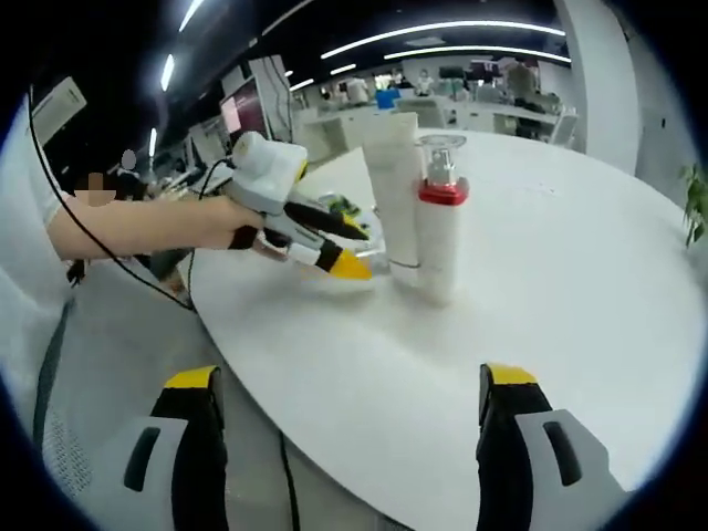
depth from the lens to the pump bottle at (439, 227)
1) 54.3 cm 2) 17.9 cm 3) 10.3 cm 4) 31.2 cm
2)

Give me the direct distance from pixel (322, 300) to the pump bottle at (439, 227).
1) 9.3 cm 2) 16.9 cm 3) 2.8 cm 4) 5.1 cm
2)

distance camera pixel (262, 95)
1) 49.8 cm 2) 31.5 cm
1)

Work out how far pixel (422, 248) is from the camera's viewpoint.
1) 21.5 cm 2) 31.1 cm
1)

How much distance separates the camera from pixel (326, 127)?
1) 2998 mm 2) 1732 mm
1)

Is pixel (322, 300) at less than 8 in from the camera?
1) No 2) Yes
1)

